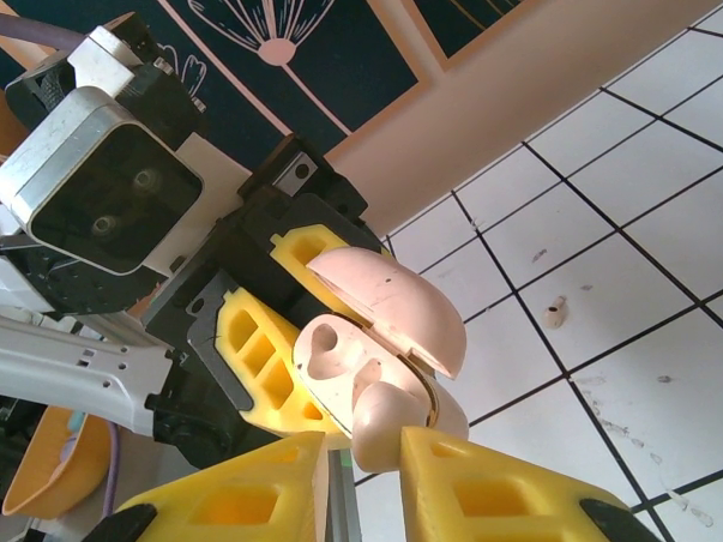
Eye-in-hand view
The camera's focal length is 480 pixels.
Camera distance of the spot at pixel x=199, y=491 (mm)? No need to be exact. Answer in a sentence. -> It's roughly 67 mm from the lens.
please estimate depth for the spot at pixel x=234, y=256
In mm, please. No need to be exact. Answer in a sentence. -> It's 174 mm away.
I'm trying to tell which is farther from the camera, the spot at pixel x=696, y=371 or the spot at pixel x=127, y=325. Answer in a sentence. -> I think the spot at pixel x=127, y=325.
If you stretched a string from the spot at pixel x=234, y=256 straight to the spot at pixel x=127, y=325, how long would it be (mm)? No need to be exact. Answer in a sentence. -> My estimate is 283 mm.
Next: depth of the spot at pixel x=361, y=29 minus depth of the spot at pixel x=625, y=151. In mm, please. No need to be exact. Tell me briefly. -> 95 mm, approximately.
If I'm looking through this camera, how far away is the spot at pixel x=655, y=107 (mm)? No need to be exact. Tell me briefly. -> Roughly 472 mm.
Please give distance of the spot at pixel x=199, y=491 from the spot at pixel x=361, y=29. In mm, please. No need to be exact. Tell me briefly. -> About 580 mm, straight-line.
